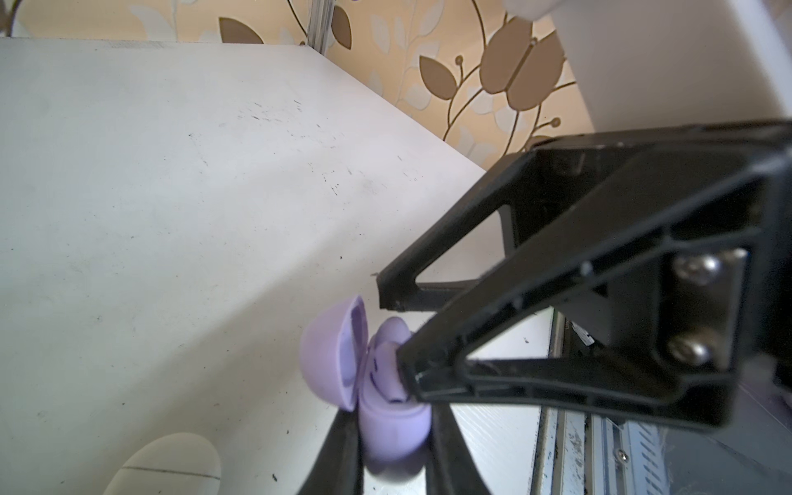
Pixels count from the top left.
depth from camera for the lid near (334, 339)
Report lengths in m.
Approx. 0.077 m.

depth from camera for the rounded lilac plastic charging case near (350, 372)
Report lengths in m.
Approx. 0.078 m.

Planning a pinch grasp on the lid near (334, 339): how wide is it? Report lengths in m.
Approx. 0.020 m.

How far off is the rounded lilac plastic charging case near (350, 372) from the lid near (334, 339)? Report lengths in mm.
Approx. 10 mm.

